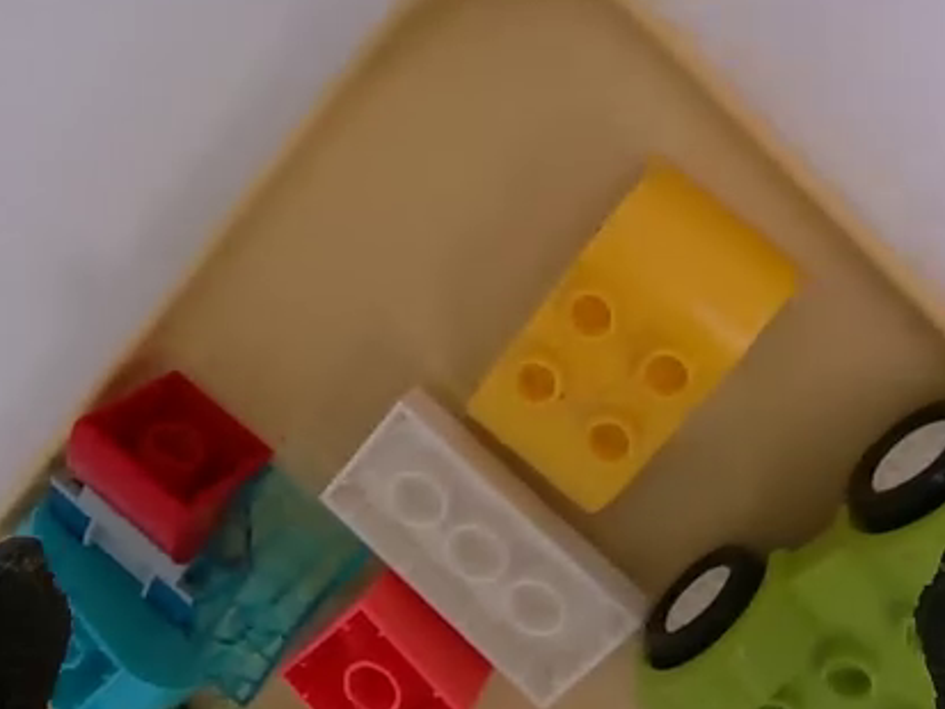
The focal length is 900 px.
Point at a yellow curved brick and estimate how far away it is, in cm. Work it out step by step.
Position in the image: (637, 335)
Edge pixels: (529, 465), (734, 213)
Apparent size = sqrt((734 - 529)^2 + (465 - 213)^2) = 325 px
Physical size: about 5.9 cm
Distance from the camera = focal length * physical size / apparent size = 900 * 5.9 / 325 = 16.3 cm
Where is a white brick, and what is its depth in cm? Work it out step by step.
Position in the image: (483, 545)
Edge pixels: (367, 438), (602, 662)
Apparent size = sqrt((602 - 367)^2 + (662 - 438)^2) = 325 px
Physical size: about 6.4 cm
Distance from the camera = focal length * physical size / apparent size = 900 * 6.4 / 325 = 17.7 cm
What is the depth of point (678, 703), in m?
0.157
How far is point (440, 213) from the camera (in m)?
0.181
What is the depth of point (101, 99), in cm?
20.7
